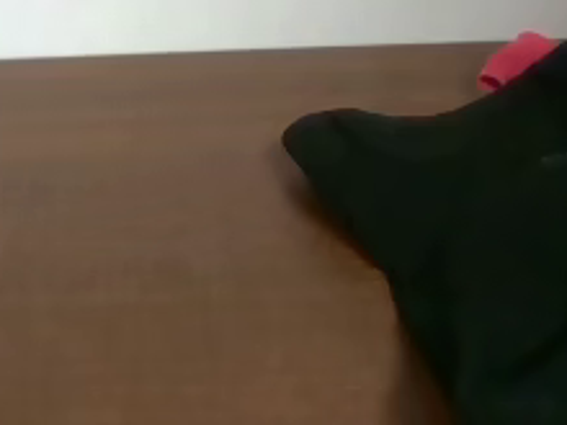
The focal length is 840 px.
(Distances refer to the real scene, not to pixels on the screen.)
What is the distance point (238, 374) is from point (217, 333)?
0.027 m

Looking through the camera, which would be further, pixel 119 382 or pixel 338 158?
pixel 338 158

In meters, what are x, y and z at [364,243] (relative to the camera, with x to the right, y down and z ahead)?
(0.040, 0.015, 0.420)

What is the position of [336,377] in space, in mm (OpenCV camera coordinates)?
(21, 66, 346)

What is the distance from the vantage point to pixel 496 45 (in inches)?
25.44

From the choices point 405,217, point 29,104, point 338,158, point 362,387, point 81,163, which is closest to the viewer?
point 362,387

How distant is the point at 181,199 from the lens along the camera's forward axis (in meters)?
0.462

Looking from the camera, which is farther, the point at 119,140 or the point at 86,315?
the point at 119,140

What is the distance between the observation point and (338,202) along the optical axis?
0.437 metres

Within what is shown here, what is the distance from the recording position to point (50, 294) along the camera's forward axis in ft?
1.289

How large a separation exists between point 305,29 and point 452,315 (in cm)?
34.8

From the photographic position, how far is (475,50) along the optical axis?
641 millimetres

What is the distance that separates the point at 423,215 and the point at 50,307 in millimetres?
182

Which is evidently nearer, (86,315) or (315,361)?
(315,361)

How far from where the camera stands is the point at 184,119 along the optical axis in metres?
0.540

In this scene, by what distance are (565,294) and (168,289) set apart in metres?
0.174

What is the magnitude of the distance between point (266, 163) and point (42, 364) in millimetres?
192

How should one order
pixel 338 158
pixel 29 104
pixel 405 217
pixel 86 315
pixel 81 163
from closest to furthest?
1. pixel 86 315
2. pixel 405 217
3. pixel 338 158
4. pixel 81 163
5. pixel 29 104

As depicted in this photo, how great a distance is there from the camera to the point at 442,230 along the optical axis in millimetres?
394

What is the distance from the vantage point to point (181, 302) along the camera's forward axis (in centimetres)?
38.5

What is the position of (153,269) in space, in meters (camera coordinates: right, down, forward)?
(-0.064, 0.027, 0.409)

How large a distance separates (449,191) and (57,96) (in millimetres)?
292

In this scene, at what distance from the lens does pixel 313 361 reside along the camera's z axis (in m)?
0.355
